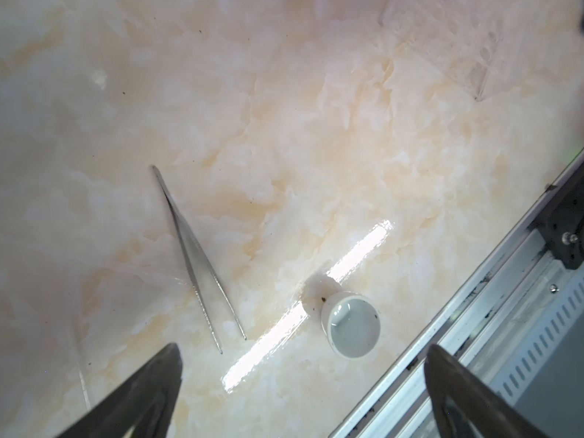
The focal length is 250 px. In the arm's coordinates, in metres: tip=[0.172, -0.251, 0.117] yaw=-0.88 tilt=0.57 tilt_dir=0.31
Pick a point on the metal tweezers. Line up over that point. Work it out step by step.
Metal tweezers: pixel (183, 228)
Going straight down, the gripper lands at: (266, 290)
Error right in the picture ≈ -0.063 m
Error up in the picture ≈ 0.047 m
Picture right, in the arm's axes = (cos(yaw), sin(yaw)) = (cos(-0.88), sin(-0.88)) = (0.637, -0.771)
Picture up, in the arm's axes = (-sin(yaw), cos(yaw)) = (0.771, 0.637)
Move = error right * picture right + error up * picture up = -0.063 * (0.637, -0.771) + 0.047 * (0.771, 0.637) = (-0.004, 0.079) m
New position = tip + move = (0.172, -0.251) + (-0.004, 0.079) = (0.168, -0.172) m
Distance to move = sqrt((-0.004)^2 + 0.079^2) = 0.079 m
Lined up before moving (within 0.02 m)? 0.079 >= 0.02, so no
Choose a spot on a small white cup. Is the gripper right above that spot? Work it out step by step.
Small white cup: pixel (350, 314)
Going straight down, the gripper lands at: (266, 290)
Error right in the picture ≈ 0.065 m
Error up in the picture ≈ -0.017 m
Picture right, in the arm's axes = (cos(yaw), sin(yaw)) = (cos(-0.88), sin(-0.88)) = (0.637, -0.771)
Picture up, in the arm's axes = (-sin(yaw), cos(yaw)) = (0.771, 0.637)
Move = error right * picture right + error up * picture up = 0.065 * (0.637, -0.771) + (-0.017) * (0.771, 0.637) = (0.028, -0.061) m
New position = tip + move = (0.172, -0.251) + (0.028, -0.061) = (0.200, -0.312) m
Distance to move = sqrt(0.028^2 + (-0.061)^2) = 0.067 m
Lined up (within 0.02 m)? 0.067 >= 0.02, so no
